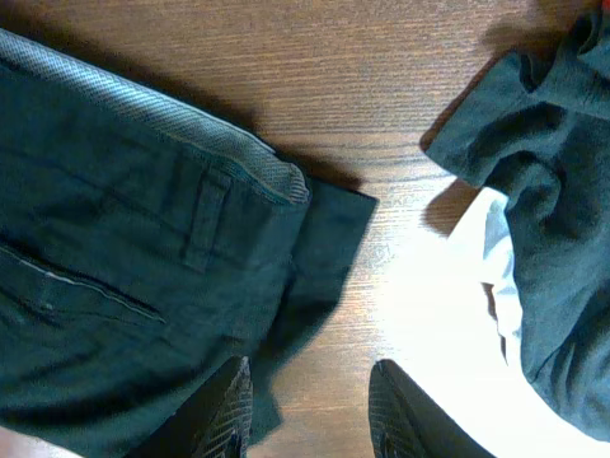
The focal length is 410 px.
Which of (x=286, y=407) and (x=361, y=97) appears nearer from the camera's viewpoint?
(x=361, y=97)

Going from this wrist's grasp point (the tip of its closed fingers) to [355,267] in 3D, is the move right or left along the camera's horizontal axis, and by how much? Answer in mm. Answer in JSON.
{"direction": "right", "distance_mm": 32}

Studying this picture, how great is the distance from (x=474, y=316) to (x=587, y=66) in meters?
0.165

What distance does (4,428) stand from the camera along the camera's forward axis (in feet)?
1.068

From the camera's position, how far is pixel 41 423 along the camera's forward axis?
0.315 m

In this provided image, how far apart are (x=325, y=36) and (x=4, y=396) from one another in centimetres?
34.0

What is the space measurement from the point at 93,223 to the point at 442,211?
0.214 meters

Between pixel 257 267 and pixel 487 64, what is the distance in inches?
6.85

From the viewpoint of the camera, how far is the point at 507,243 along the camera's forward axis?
0.786 feet

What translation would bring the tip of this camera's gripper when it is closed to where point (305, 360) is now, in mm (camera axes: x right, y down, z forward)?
(0, 60, 201)

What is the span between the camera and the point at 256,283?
262 mm

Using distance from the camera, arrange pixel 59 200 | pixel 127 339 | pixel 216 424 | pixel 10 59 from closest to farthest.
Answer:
pixel 216 424, pixel 10 59, pixel 59 200, pixel 127 339

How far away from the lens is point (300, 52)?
22.0 cm

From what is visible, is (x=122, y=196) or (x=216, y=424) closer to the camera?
(x=216, y=424)

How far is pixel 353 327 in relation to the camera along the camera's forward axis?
284 mm

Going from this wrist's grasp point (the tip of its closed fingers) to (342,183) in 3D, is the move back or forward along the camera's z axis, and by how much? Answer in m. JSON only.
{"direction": "forward", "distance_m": 0.151}

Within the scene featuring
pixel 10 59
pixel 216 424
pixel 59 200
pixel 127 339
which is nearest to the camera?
pixel 216 424

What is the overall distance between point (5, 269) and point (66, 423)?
0.130m

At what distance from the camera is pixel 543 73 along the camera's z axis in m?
0.199

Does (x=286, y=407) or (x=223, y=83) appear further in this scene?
(x=286, y=407)

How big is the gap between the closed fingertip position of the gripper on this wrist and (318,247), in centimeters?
15.9

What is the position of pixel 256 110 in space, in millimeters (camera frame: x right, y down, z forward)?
(-27, -67, 231)

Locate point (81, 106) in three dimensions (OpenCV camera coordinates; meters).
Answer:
(-0.122, -0.067, 0.224)

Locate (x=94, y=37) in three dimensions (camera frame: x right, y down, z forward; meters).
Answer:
(-0.111, -0.101, 0.216)

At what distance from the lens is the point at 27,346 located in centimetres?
29.4

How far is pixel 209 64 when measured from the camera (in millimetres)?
222

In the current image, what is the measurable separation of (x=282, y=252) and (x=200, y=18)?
0.136 m
